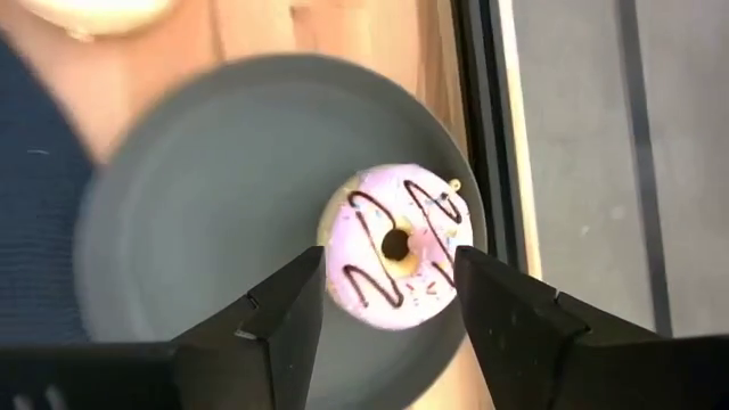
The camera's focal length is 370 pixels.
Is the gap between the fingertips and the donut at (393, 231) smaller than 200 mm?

yes

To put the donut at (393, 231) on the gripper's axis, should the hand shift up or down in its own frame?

down

